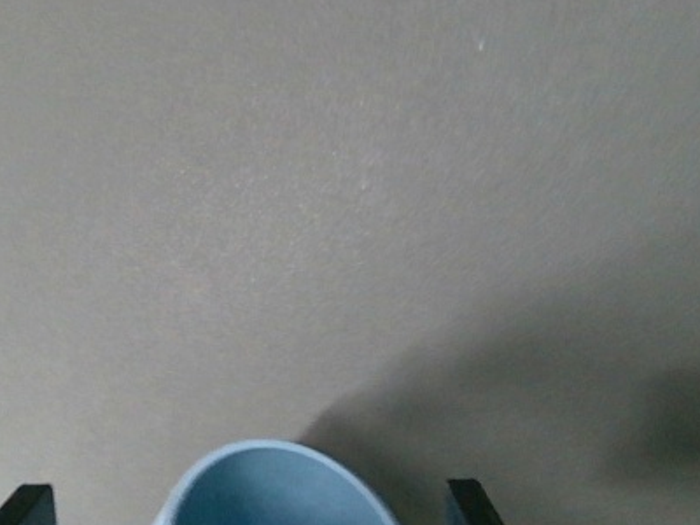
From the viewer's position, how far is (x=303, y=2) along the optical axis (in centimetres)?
18.8

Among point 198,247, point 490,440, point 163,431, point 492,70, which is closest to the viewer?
point 492,70

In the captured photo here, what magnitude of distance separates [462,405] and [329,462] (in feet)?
0.134

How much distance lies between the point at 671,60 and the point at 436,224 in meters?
0.066

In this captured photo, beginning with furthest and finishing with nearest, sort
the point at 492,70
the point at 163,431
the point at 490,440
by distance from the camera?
the point at 163,431 > the point at 490,440 > the point at 492,70

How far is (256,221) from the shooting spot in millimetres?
211

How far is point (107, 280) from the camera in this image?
249 mm

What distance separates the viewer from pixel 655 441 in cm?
17.1

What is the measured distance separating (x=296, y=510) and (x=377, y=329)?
0.186 feet

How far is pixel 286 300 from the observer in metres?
0.213

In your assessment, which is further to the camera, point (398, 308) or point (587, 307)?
point (398, 308)

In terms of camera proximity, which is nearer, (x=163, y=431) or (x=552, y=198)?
(x=552, y=198)

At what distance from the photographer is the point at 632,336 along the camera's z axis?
169 millimetres

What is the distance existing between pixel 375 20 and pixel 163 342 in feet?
0.441

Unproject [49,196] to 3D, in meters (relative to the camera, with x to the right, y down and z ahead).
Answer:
(-0.116, -0.025, 0.254)

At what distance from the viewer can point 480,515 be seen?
13.3 centimetres

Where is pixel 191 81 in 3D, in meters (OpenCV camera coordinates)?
(-0.050, -0.057, 0.211)

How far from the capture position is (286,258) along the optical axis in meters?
0.209

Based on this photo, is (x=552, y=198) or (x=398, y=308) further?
(x=398, y=308)

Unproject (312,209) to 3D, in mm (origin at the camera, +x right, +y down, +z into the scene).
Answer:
(-11, -16, 201)

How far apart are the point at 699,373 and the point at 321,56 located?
0.408 feet

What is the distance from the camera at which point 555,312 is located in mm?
176
